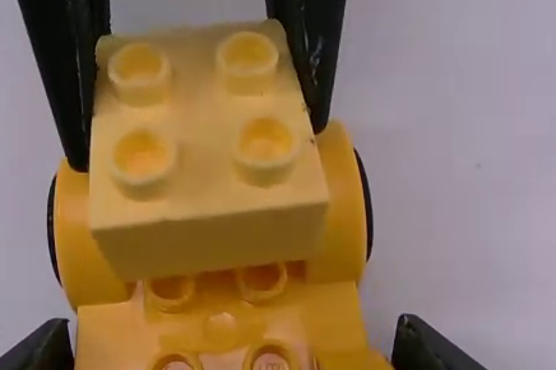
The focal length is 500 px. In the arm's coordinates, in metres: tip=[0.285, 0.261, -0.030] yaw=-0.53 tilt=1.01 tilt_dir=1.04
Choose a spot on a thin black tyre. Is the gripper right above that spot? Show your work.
Thin black tyre: pixel (367, 202)
Where the gripper would land: (236, 346)
Error right in the image ≈ 0.025 m
Error up in the image ≈ 0.024 m
Image right, in the arm's axes = (cos(yaw), sin(yaw)) = (cos(-0.53), sin(-0.53)) = (0.863, -0.506)
Image up, in the arm's axes = (-sin(yaw), cos(yaw)) = (0.506, 0.863)
Move = error right × image right + error up × image up = 0.025 × (0.863, -0.506) + 0.024 × (0.506, 0.863) = (0.034, 0.008) m
Goal = tip + move = (0.285, 0.261) + (0.034, 0.008) = (0.319, 0.269) m
Distance to move = √(0.034² + 0.008²) = 0.035 m
Lined up (within 0.02 m)? 0.035 ≥ 0.02, so no
